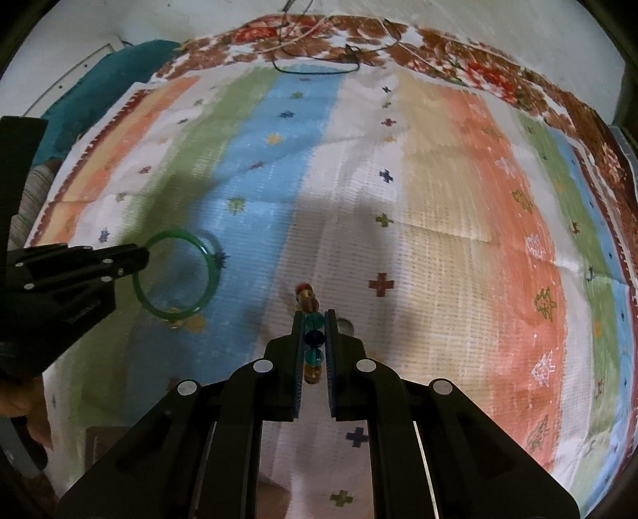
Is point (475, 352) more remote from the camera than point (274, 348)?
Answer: yes
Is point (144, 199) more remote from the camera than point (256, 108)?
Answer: no
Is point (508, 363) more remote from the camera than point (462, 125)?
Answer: no
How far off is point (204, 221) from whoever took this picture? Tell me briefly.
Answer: I'd estimate 22.4 cm.
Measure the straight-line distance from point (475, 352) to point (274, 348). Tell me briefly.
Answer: My estimate is 16.3 cm.
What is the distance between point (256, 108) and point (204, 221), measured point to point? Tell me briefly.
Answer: I'd say 21.2 cm.
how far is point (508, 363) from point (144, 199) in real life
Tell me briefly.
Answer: roughly 42.6 cm
